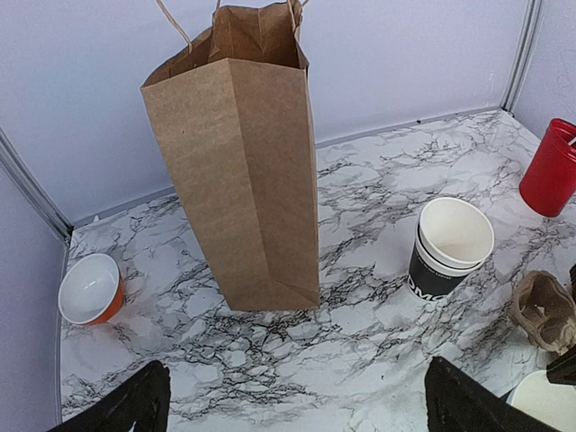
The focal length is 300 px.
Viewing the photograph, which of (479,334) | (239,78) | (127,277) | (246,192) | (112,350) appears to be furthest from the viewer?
(127,277)

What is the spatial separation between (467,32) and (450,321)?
60.7cm

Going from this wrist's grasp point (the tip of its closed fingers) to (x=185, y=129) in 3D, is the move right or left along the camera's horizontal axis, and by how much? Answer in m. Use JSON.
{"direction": "left", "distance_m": 0.073}

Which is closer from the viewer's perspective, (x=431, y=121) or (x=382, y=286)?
(x=382, y=286)

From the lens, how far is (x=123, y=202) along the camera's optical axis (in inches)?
22.34

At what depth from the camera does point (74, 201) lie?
0.518m

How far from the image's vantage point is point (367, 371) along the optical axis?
0.325 meters

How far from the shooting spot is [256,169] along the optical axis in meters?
0.233

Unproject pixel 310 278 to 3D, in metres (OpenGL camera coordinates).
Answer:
(0.018, -0.060, -0.319)

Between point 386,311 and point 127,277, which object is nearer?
point 386,311

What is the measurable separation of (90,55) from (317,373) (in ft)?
1.824

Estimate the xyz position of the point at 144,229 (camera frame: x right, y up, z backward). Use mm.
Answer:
(-266, -14, -499)

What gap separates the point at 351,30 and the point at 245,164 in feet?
1.314

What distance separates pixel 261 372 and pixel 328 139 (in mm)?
476

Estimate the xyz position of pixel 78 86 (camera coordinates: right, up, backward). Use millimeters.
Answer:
(-348, 219, -375)

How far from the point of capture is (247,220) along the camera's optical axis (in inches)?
10.92

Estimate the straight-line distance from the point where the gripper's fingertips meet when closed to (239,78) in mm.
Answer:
171

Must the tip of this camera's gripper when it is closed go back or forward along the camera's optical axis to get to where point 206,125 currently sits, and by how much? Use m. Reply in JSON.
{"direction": "forward", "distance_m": 0.102}

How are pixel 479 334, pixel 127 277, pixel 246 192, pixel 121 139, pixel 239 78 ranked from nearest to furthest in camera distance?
pixel 239 78, pixel 246 192, pixel 479 334, pixel 127 277, pixel 121 139

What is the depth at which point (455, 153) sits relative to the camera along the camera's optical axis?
559mm

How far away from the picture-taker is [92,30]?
32.4cm

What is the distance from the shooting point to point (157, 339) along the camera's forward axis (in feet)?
1.210

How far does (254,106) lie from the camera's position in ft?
0.618

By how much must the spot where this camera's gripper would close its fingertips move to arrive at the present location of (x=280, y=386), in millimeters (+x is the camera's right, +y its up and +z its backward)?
(-16, -141, -230)

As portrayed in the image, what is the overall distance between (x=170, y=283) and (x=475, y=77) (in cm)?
81.4

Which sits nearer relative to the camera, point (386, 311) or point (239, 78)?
point (239, 78)

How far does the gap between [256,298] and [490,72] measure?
0.777 meters
